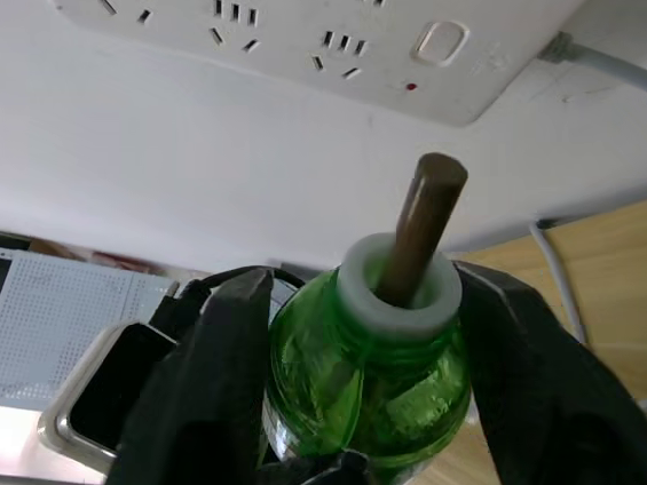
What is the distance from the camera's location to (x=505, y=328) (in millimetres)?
73

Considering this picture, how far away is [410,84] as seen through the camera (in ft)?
0.591

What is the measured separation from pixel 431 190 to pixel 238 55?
143mm

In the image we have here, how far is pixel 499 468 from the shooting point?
76 millimetres

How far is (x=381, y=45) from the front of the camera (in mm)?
162

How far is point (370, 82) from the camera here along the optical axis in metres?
0.182

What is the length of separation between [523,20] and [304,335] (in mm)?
126

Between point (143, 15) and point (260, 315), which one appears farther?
point (143, 15)

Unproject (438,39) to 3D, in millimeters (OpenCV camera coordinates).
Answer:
(40, -72, 155)

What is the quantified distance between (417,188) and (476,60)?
11.9 cm

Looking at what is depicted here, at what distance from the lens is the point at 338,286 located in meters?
0.080

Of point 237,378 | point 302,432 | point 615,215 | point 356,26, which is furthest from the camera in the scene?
point 615,215

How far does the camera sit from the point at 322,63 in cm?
17.6

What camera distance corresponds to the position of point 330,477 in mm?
85

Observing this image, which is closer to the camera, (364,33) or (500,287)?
(500,287)

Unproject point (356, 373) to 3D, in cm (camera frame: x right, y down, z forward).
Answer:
(0.6, 2.4, 8.2)

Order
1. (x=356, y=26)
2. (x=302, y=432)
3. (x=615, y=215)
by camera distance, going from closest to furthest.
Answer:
(x=302, y=432)
(x=356, y=26)
(x=615, y=215)

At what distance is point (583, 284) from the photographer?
381 millimetres

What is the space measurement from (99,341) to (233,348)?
5.82 inches

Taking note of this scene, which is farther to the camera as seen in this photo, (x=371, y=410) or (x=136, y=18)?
(x=136, y=18)

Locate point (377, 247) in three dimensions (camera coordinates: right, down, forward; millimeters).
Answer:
(10, 1, 82)

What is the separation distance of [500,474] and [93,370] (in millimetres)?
158

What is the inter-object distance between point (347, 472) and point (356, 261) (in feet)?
0.132
